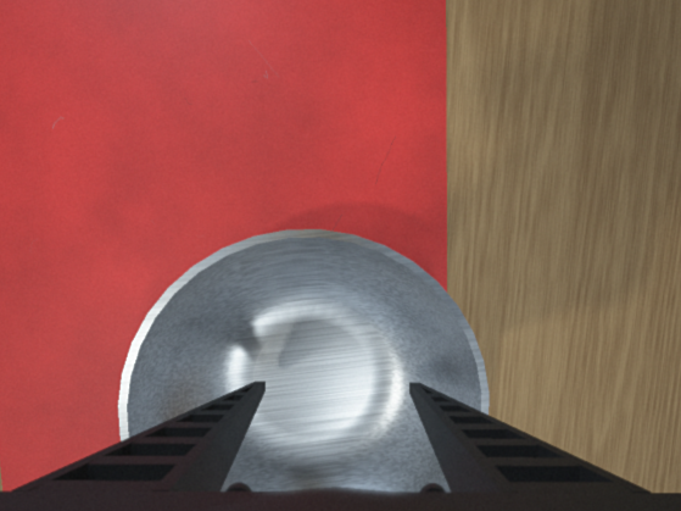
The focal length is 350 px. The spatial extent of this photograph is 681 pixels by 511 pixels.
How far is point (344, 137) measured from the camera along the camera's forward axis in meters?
0.17

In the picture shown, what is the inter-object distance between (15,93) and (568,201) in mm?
263

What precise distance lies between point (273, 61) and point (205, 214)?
0.252ft

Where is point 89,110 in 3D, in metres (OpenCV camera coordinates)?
(-0.114, -0.065, 0.161)

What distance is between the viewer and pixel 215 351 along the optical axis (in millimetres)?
158

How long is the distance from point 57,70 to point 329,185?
131 mm

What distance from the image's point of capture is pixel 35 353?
16.4cm

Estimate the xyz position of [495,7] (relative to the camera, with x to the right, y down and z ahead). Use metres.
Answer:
(0.073, -0.117, 0.167)

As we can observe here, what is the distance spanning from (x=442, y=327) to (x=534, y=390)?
0.08 m

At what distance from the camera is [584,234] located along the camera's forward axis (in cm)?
17.3

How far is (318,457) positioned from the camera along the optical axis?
167 millimetres

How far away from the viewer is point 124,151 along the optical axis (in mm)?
162

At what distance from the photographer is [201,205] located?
164 mm

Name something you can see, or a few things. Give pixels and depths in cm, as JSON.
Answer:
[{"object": "bowl", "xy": [313, 359], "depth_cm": 16.5}]

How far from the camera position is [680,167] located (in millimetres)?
173
